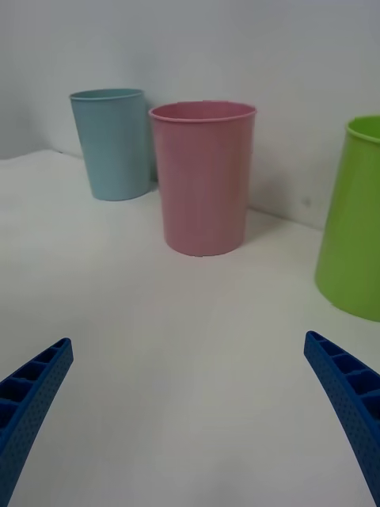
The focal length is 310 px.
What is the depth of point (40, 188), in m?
0.82
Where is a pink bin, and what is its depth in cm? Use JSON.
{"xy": [203, 162], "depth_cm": 44.4}
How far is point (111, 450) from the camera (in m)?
0.28
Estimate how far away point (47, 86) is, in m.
0.94
